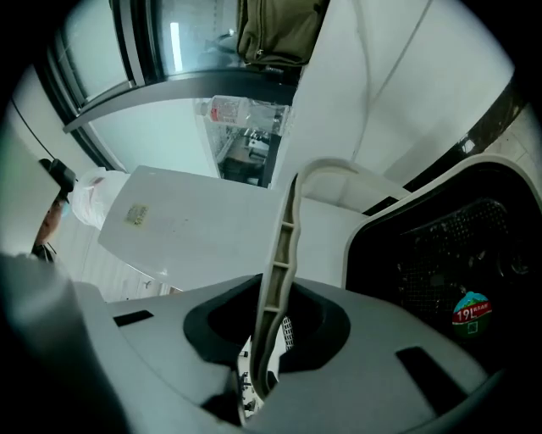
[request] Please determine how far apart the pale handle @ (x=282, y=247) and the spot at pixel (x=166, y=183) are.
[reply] About 35.2 cm, straight-line.
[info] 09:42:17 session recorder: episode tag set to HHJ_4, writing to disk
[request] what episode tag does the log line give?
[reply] the log gives the episode tag as HHJ_4.
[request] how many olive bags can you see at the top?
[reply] just one
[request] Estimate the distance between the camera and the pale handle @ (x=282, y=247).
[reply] 9.6 cm, roughly.
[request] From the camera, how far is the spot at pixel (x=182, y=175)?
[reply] It's 29.6 cm away.
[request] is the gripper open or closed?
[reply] it looks closed around a pale strip that's part of the basket's handle.
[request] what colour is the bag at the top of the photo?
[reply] it's a dark olive green.
